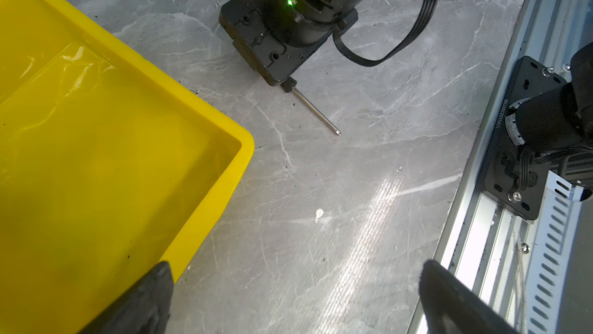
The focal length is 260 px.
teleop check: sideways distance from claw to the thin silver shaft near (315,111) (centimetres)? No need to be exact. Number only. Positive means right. 2
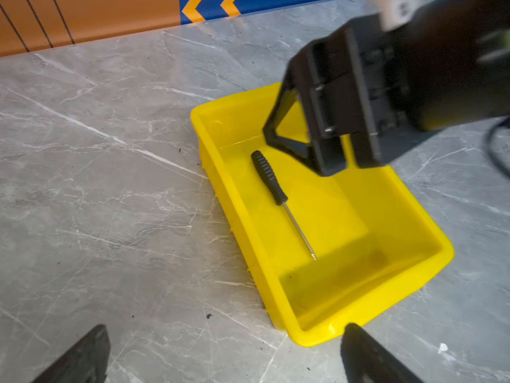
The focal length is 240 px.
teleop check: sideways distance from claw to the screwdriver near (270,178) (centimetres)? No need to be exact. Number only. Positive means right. 5
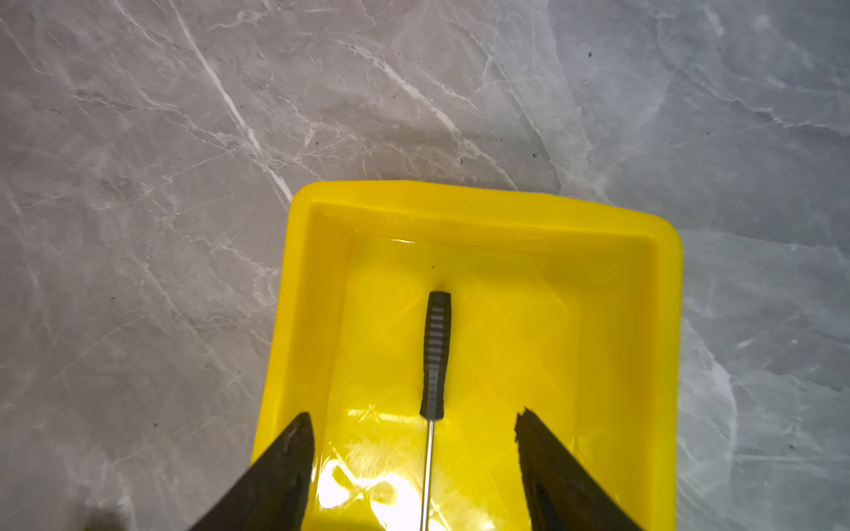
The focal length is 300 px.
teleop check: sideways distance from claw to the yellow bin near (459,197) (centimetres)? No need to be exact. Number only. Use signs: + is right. 2
